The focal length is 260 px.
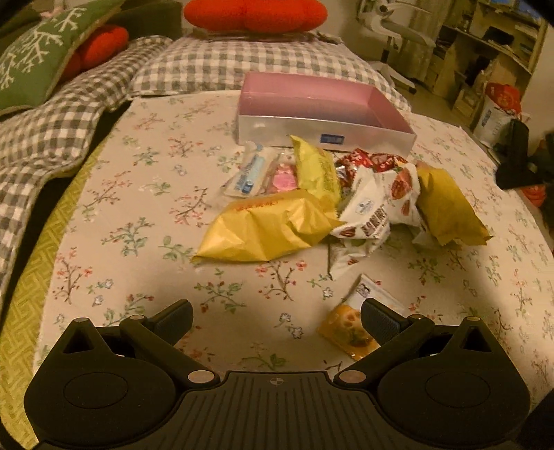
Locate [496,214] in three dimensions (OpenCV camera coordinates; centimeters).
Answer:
(34.7, -3.9, 30.1)

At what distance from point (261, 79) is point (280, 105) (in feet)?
0.242

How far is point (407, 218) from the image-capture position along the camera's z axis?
0.752ft

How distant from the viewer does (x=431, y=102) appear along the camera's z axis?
60.36 inches

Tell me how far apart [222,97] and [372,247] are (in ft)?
1.215

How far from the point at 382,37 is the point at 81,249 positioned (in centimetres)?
249.6

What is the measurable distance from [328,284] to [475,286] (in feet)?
0.563

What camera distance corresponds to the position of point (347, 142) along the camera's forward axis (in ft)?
1.042

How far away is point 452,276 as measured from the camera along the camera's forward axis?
0.727 ft

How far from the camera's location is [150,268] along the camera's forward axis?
0.670 ft

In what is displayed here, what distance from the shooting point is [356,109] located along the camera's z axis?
0.424 meters

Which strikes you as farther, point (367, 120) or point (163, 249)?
point (367, 120)

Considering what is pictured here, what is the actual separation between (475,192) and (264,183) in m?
0.343

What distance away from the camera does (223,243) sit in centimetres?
18.3

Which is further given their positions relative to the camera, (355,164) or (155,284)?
(355,164)

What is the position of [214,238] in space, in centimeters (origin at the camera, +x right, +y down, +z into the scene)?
(-4.5, 0.0, 18.2)

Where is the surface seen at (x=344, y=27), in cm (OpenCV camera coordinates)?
(56.7, -178.3, 158.6)

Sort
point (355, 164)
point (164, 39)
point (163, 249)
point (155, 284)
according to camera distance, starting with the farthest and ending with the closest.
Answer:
point (164, 39), point (355, 164), point (163, 249), point (155, 284)

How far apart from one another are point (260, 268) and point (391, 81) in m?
1.757

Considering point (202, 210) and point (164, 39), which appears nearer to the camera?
point (202, 210)

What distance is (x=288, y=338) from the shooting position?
0.601 feet

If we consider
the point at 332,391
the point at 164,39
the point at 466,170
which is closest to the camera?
the point at 332,391

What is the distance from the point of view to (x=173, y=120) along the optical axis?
1.134 ft
